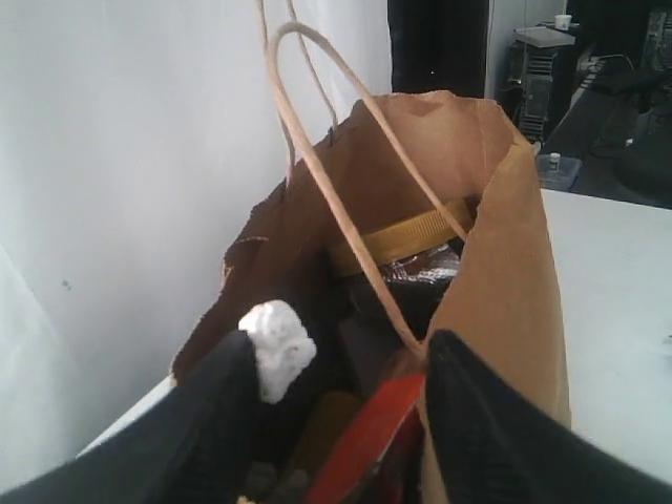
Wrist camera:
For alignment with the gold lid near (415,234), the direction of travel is right.
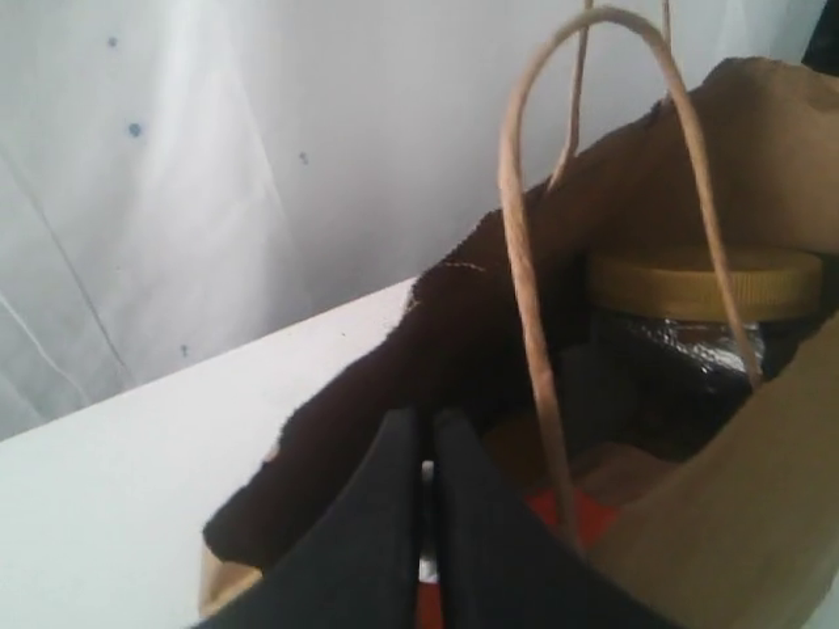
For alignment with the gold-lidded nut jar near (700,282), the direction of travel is right.
